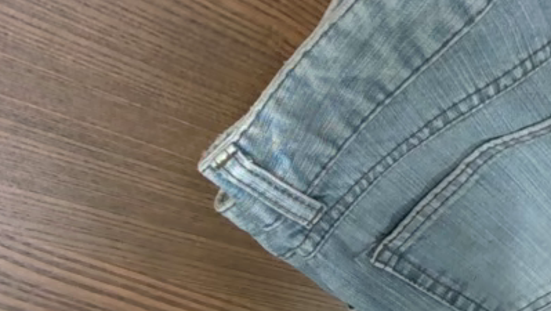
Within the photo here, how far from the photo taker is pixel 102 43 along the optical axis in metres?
0.187

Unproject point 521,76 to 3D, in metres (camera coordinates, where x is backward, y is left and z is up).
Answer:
(-0.164, -0.095, 0.031)

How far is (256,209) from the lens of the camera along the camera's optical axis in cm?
17.6

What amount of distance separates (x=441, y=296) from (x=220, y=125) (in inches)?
5.48

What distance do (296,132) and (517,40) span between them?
8.6cm

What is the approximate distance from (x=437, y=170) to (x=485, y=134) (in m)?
0.027

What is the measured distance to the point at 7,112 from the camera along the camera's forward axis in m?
0.190

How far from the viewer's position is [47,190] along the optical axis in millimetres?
202

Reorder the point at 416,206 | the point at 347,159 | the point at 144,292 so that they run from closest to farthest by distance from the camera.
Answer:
the point at 347,159, the point at 416,206, the point at 144,292

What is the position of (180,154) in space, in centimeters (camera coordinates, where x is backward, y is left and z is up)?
(-20.3, 4.0, 0.0)

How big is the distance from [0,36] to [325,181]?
13.1 cm

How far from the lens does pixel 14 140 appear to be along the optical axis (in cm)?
19.4

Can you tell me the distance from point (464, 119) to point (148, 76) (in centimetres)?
13.0

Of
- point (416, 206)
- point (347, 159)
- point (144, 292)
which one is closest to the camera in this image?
point (347, 159)

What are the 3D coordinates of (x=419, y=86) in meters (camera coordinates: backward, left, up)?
(-0.167, -0.055, 0.026)

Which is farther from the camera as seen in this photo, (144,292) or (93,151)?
(144,292)

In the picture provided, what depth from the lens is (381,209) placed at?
0.199 metres

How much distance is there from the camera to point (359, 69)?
160mm

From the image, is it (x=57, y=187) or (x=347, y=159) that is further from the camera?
(x=57, y=187)

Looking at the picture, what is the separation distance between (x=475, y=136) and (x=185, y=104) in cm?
12.3

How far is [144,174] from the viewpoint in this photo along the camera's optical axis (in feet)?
0.670

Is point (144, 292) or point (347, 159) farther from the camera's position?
point (144, 292)

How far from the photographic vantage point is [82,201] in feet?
0.672
